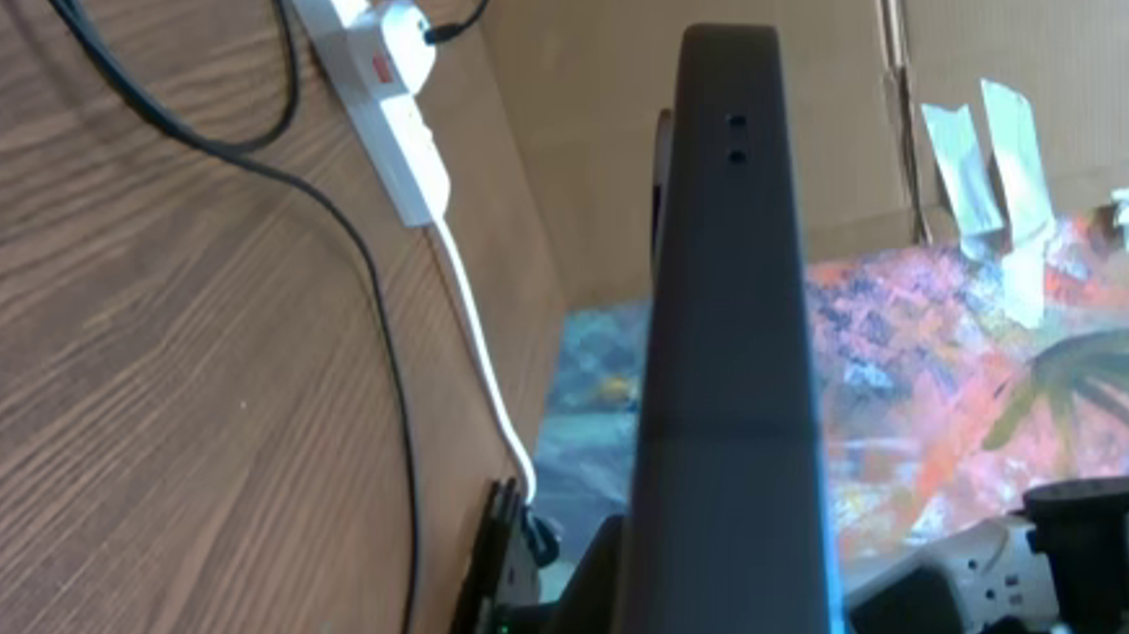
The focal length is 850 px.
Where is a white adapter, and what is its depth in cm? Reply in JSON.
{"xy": [379, 55], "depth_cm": 50.2}
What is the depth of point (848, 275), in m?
1.032
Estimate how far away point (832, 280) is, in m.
1.035
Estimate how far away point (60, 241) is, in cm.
29.1
